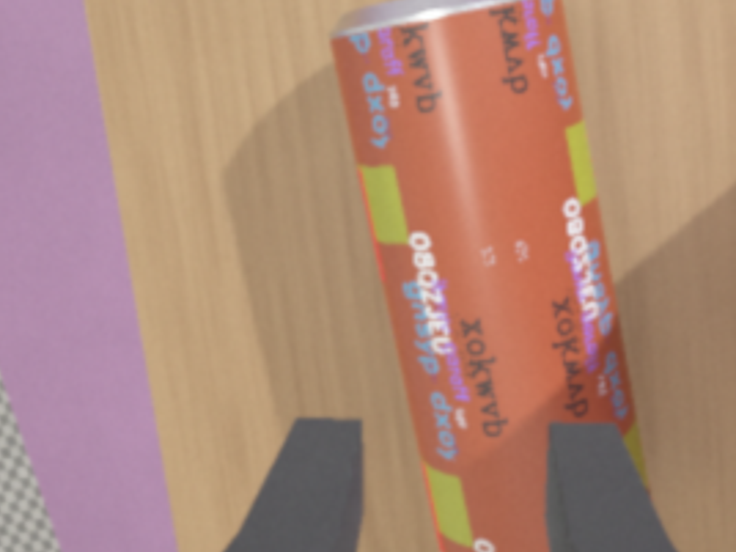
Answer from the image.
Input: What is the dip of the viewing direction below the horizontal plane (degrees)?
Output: ~67°
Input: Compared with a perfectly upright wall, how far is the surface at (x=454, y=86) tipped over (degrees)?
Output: ~80°
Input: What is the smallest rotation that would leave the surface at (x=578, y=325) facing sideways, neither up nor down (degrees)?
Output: ~43°
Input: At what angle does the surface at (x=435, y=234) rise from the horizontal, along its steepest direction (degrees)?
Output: ~13°
